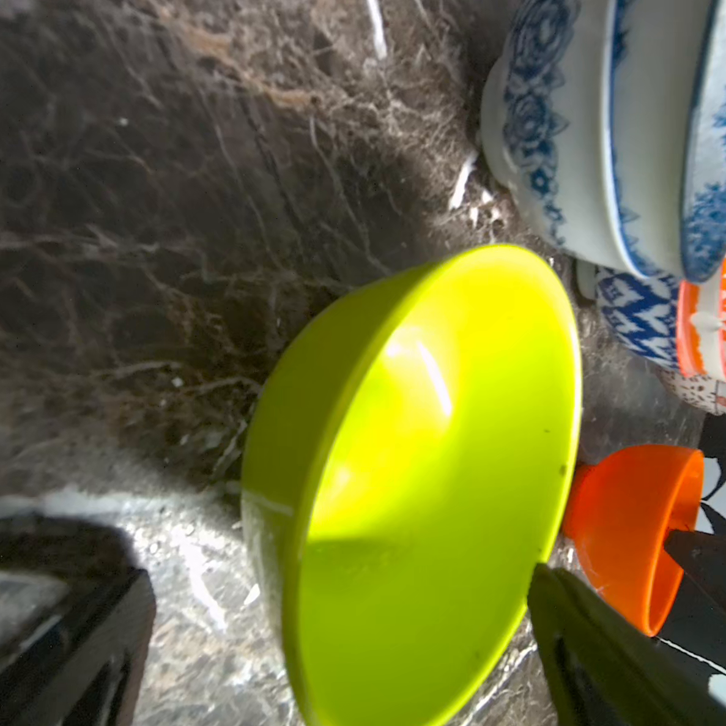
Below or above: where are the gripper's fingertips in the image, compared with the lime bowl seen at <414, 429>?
below
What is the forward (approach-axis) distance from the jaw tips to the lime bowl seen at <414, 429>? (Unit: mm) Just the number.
56
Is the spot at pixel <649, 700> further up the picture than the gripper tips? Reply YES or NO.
NO
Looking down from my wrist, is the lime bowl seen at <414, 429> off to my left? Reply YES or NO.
NO
